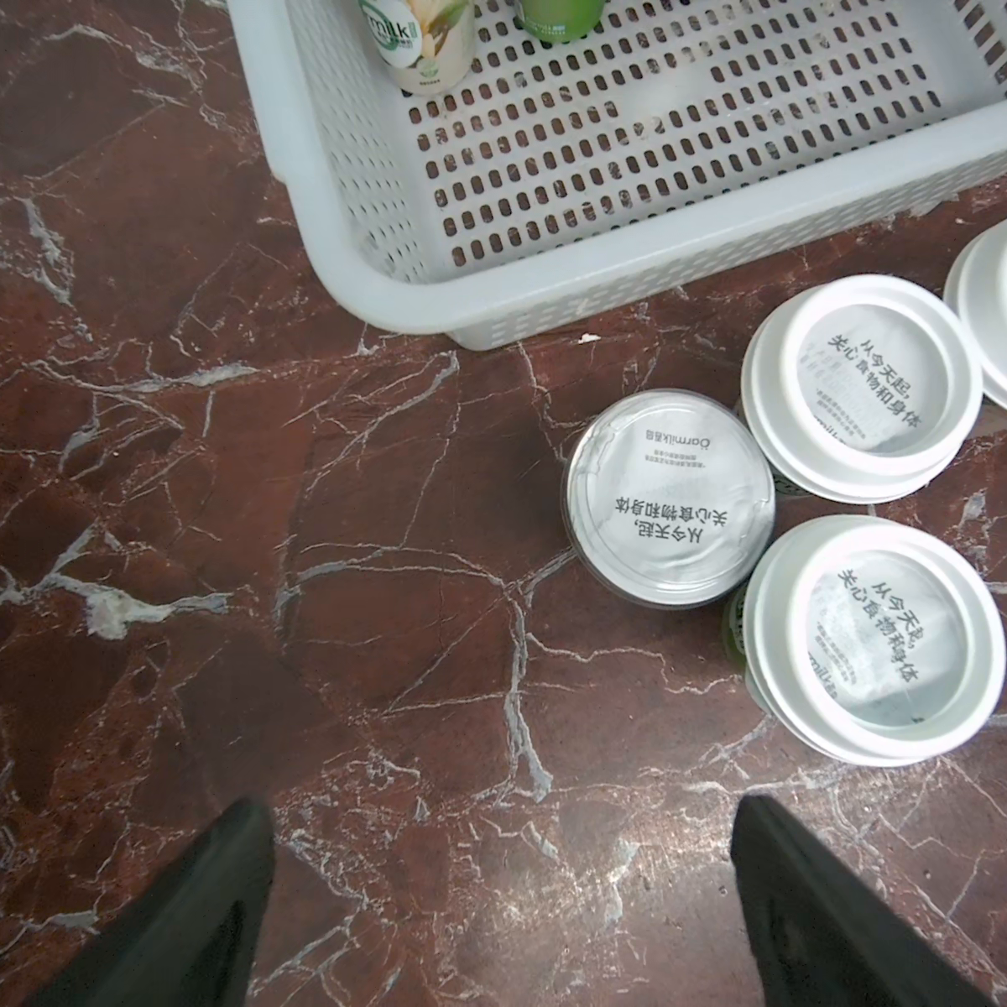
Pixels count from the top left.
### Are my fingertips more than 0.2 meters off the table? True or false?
false

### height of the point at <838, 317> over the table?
roughly 0.073 meters

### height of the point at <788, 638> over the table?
roughly 0.079 meters

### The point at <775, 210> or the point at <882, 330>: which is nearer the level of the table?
the point at <882, 330>

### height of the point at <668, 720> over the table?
roughly 0.000 meters

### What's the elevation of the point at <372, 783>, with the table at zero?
roughly 0.000 meters

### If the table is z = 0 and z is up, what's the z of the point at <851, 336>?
roughly 0.069 meters

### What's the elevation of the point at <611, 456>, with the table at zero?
roughly 0.057 meters

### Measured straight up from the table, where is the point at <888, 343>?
roughly 0.068 meters

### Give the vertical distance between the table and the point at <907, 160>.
roughly 0.104 meters

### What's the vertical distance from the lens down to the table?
roughly 0.253 meters

